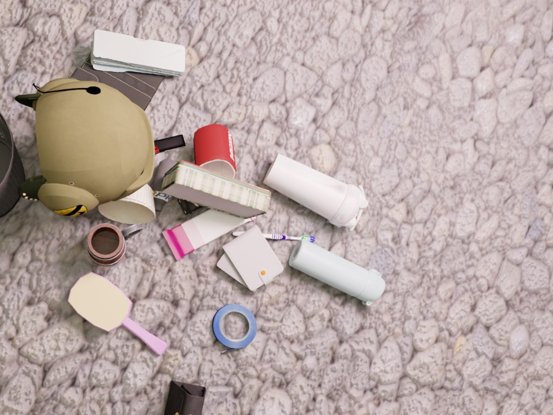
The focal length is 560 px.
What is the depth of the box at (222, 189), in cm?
113.5
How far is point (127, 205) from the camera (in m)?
1.11
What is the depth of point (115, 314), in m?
1.11
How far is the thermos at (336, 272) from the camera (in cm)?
121.2
